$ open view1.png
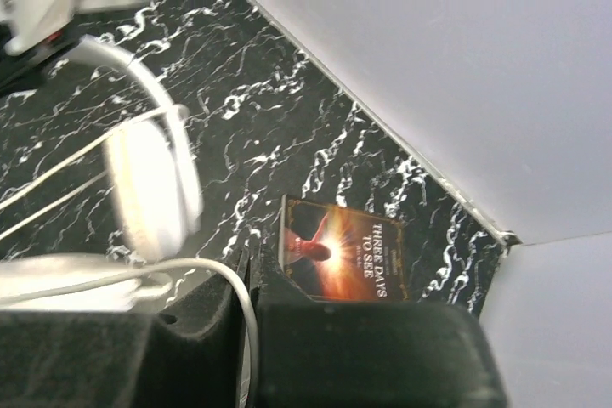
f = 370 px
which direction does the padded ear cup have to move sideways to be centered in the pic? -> right
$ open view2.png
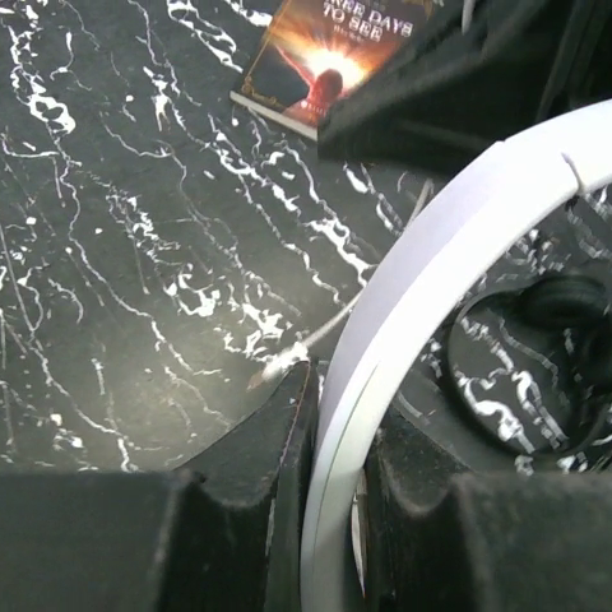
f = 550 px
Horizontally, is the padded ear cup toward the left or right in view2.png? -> right
